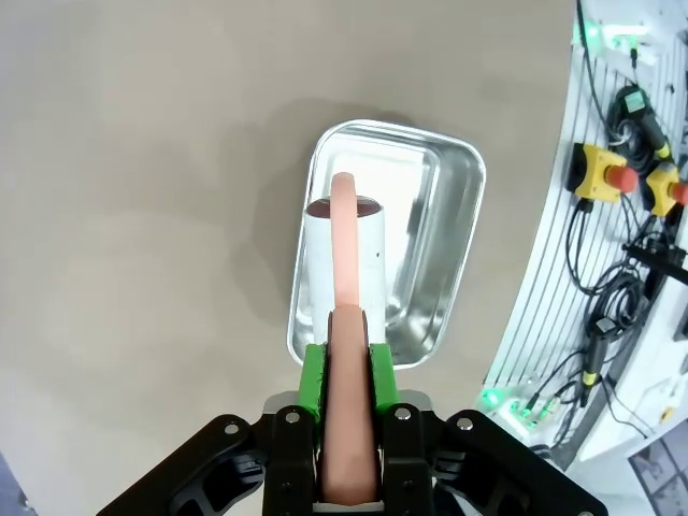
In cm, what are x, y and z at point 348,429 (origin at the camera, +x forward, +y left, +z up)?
(10.8, -0.2, -4.9)

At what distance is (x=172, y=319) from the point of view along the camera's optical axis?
30.6 cm

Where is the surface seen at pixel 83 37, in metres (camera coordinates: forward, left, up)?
(0.205, 0.190, 0.166)

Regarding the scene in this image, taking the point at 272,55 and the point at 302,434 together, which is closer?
the point at 302,434

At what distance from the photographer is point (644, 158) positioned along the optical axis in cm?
53.7

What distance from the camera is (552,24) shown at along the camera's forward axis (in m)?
0.285

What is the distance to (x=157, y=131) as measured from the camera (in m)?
0.249

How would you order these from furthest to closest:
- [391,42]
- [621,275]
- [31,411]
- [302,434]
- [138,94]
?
[621,275] → [31,411] → [391,42] → [138,94] → [302,434]

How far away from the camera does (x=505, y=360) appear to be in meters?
0.639

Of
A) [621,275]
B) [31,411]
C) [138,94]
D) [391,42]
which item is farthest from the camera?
[621,275]

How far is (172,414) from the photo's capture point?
34.2cm

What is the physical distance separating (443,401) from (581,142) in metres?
0.447

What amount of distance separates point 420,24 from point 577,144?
387mm

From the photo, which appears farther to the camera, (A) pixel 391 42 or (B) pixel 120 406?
(B) pixel 120 406

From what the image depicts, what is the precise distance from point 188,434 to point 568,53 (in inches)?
21.46

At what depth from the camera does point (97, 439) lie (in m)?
0.332

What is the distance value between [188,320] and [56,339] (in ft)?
0.441

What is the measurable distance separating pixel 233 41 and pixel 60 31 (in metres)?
0.140

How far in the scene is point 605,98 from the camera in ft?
1.622

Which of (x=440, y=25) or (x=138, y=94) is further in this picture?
(x=440, y=25)

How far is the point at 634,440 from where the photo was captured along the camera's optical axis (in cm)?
93.7

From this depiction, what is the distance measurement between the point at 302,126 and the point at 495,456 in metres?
0.251

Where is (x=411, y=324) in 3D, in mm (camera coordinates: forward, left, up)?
(343, -62, -53)
